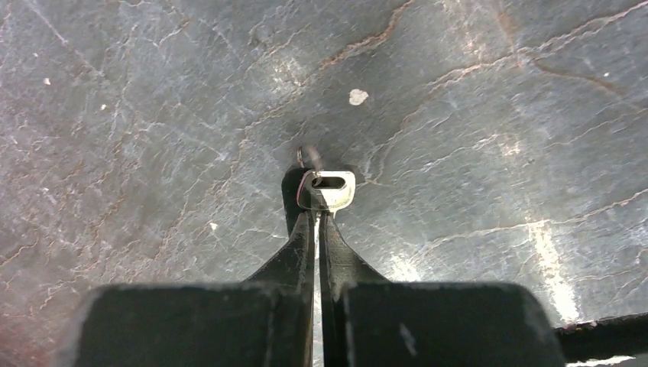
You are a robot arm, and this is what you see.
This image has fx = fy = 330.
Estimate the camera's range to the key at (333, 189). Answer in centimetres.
Estimated at 14.1 cm.
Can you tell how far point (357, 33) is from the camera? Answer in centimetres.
11.4 cm from the camera.
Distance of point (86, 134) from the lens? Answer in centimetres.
Roughly 15.4 cm from the viewpoint.
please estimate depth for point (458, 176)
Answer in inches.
Roughly 5.3 in from the viewpoint.
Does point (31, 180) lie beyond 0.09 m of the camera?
Yes
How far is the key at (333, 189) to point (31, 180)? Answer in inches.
Just about 6.4 in.
